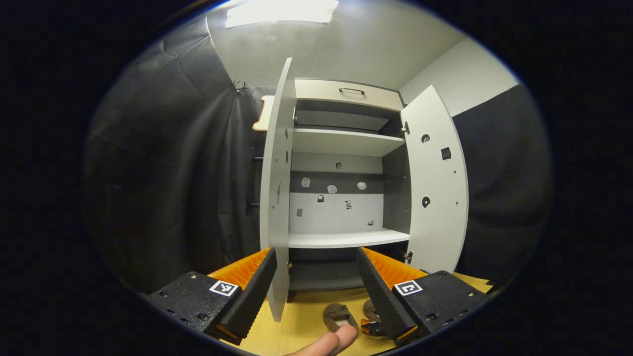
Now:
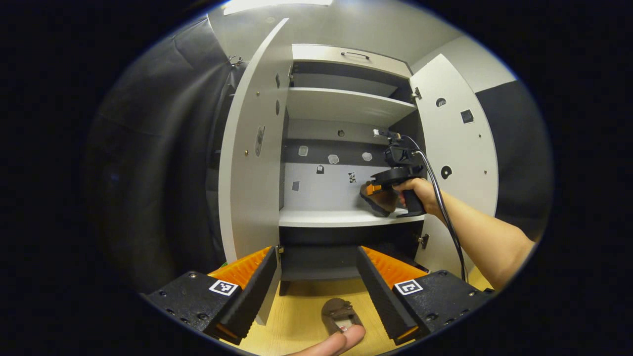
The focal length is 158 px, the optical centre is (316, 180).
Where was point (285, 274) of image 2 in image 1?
[293, 284]
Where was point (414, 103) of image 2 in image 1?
[403, 137]
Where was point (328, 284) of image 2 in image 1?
[328, 292]
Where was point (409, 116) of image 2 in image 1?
[399, 148]
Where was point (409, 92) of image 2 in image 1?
[399, 126]
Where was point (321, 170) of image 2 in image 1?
[321, 199]
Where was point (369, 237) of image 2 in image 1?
hidden
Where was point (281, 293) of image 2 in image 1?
[288, 301]
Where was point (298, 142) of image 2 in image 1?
[301, 174]
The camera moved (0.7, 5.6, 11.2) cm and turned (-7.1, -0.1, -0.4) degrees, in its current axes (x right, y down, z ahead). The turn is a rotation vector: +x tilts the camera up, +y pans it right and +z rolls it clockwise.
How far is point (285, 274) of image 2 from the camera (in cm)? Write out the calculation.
In image 1: (293, 284)
Lens distortion: too large to triangulate
Depth by eye ~ 37.1 cm
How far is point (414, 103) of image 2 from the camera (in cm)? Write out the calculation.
In image 1: (403, 137)
Lens distortion: too large to triangulate
Depth by eye ~ 46.9 cm
